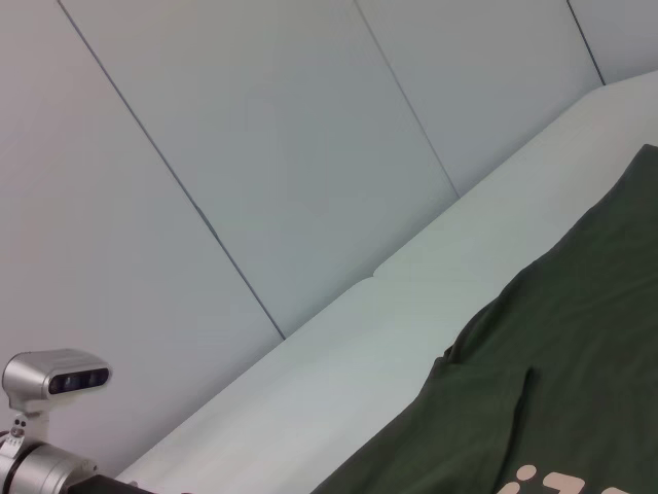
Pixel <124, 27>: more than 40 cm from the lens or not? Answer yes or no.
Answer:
yes
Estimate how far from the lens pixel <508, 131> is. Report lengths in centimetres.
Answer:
110.3 cm
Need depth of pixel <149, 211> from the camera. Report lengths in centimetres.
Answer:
83.8 cm
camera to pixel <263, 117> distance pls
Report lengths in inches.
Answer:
35.5 in
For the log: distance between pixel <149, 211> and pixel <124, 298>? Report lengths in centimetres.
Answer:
12.1 cm
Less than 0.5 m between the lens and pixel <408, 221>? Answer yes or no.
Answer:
no
